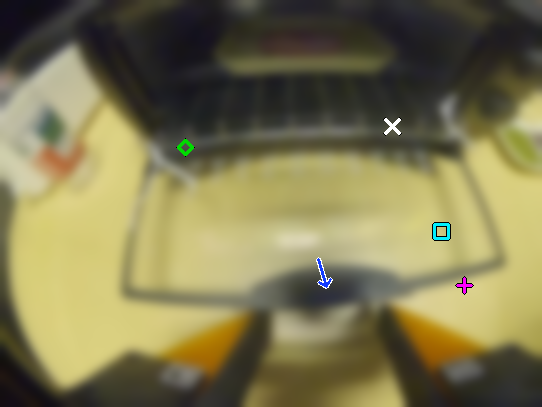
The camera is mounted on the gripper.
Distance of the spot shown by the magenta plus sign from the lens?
13.9 cm.

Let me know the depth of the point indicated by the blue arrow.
11.9 cm.

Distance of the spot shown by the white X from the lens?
15.1 cm.

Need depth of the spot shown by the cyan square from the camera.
16.1 cm.

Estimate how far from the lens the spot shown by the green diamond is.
18.1 cm.

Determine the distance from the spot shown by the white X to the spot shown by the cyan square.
10.7 cm.

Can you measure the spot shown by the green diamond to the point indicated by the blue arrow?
15.4 cm.

